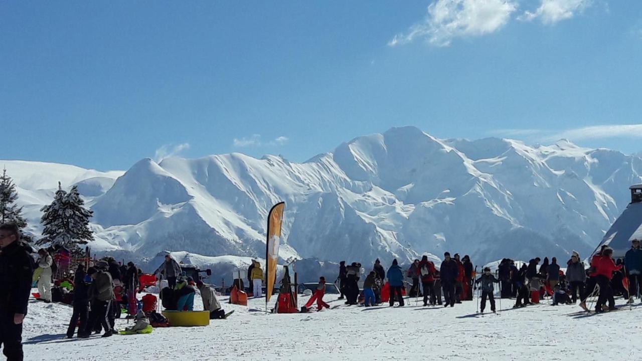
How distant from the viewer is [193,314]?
54.7ft

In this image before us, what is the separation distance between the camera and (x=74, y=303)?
13859mm

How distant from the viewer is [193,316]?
16.7 m

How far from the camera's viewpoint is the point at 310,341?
482 inches

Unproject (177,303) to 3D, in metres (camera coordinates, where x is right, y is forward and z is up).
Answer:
(-3.20, 17.44, -2.73)

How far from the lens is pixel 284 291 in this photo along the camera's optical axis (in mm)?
22188

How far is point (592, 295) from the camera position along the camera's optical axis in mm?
16234

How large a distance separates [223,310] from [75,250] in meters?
31.3

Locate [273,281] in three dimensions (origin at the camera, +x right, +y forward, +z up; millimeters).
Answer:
(-1365, 22578, -2896)

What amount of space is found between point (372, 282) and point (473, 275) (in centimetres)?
322

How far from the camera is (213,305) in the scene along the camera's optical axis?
19156 mm

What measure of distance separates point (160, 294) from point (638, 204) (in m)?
35.3

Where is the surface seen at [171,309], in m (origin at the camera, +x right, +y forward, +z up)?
(-3.34, 17.48, -2.88)

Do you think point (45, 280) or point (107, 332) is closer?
point (107, 332)

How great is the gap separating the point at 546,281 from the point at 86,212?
34.0 metres

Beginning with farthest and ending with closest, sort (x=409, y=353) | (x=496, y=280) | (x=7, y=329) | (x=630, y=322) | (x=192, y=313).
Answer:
1. (x=496, y=280)
2. (x=192, y=313)
3. (x=630, y=322)
4. (x=409, y=353)
5. (x=7, y=329)

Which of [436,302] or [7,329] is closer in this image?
[7,329]

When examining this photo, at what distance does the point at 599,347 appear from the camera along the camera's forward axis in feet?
32.9

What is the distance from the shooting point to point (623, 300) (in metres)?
20.6

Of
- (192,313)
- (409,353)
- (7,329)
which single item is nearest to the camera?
(7,329)

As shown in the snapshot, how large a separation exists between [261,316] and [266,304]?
107 cm

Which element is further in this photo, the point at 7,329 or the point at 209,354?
the point at 209,354

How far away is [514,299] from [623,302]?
5.98m
